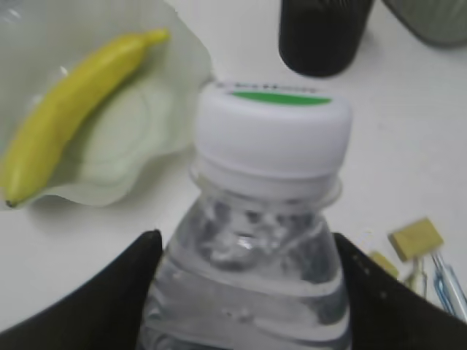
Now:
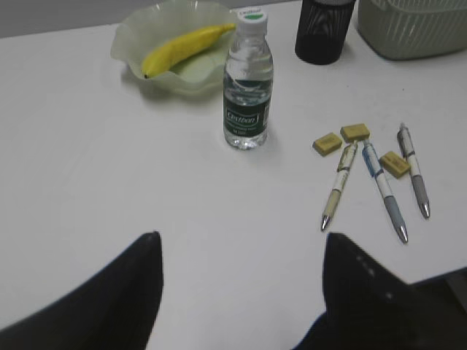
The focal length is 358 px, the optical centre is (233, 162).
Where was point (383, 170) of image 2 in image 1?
out of view
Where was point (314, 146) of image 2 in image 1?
hidden
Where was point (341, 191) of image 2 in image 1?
out of view
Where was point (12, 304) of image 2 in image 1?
out of view
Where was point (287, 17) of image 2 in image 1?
out of view
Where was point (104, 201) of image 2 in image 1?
out of view
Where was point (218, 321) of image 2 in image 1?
out of view
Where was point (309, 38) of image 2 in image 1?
[305, 38]
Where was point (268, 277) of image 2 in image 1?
out of view
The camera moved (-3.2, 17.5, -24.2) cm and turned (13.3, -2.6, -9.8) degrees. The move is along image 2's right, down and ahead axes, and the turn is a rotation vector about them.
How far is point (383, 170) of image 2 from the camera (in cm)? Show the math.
In image 1: out of view, so can't triangulate
Estimated depth ≈ 44.4 cm
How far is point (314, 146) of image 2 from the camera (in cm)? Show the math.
In image 1: hidden, so can't triangulate
Estimated depth ≈ 47.1 cm
